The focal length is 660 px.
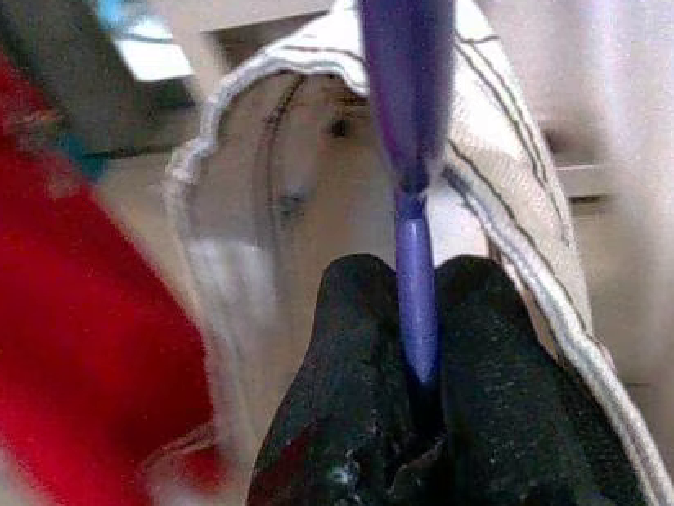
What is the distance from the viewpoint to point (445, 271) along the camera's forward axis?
8.8 centimetres

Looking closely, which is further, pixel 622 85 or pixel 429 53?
pixel 622 85

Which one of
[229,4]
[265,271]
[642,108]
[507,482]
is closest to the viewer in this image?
[507,482]

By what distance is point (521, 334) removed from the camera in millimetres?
73

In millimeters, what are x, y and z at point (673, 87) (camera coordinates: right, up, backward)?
(135, 67, -259)

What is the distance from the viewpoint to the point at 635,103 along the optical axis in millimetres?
282

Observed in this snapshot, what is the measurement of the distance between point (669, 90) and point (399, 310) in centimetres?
23.6

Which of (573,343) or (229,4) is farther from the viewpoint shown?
(229,4)

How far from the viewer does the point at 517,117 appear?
128 mm

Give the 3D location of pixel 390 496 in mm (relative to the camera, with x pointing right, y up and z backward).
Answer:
(5, -23, -62)

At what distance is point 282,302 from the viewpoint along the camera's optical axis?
156mm

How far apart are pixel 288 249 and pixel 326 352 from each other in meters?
0.08

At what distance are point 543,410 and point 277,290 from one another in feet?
0.32

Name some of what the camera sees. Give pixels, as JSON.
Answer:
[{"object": "purple hanger", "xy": [403, 53]}]

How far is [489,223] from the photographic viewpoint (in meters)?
0.09

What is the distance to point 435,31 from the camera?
0.207 feet

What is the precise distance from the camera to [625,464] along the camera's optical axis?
6.2 cm
